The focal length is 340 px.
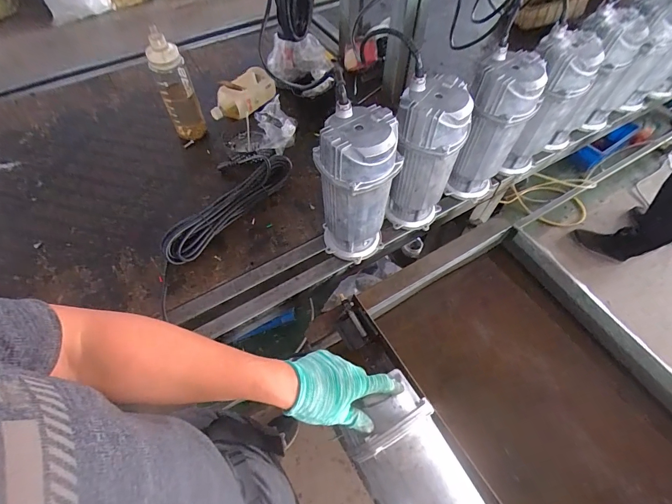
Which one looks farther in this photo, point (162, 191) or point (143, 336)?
point (162, 191)

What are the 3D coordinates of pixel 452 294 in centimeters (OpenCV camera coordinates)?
(27.8, 10.1, 80.7)

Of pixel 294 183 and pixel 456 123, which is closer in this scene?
pixel 456 123

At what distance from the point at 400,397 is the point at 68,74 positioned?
4.908 feet

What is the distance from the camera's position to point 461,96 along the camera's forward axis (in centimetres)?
56.8

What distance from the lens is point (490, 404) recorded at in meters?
0.714

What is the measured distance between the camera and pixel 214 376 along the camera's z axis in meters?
0.378

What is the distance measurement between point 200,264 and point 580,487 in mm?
895

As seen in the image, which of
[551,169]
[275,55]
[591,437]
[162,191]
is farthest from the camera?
[551,169]

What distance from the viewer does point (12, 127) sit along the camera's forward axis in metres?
1.021

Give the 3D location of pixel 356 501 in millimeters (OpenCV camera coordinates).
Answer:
(70, 867, 1170)

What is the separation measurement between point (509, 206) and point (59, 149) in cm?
193.6

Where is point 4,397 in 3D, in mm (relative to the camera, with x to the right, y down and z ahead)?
(-199, 87, 201)

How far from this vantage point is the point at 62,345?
325 mm

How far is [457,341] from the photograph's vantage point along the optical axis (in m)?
0.761

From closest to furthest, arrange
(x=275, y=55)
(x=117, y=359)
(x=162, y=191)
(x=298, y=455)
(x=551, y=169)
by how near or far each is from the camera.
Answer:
(x=117, y=359) → (x=162, y=191) → (x=275, y=55) → (x=298, y=455) → (x=551, y=169)

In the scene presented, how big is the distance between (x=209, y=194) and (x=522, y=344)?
819 millimetres

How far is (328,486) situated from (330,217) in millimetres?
1052

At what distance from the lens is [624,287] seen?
5.388 ft

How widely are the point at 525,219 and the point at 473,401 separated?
1.175 m

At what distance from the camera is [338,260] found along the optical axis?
747mm

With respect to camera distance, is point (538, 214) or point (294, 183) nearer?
point (294, 183)

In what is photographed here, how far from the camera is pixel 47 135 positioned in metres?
1.017
